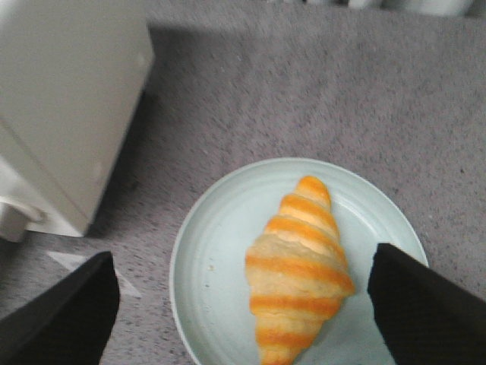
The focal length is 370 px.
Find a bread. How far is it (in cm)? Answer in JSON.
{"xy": [296, 264], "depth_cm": 26.6}
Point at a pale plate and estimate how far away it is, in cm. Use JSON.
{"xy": [209, 293], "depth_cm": 30.1}
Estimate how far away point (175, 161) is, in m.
0.361
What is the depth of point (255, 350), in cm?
28.3
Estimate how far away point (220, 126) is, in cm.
38.3
